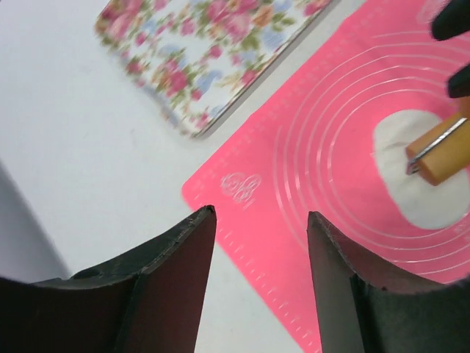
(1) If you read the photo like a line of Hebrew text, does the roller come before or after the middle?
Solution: before
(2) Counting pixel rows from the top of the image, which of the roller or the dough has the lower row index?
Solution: the roller
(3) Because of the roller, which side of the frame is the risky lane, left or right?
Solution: right
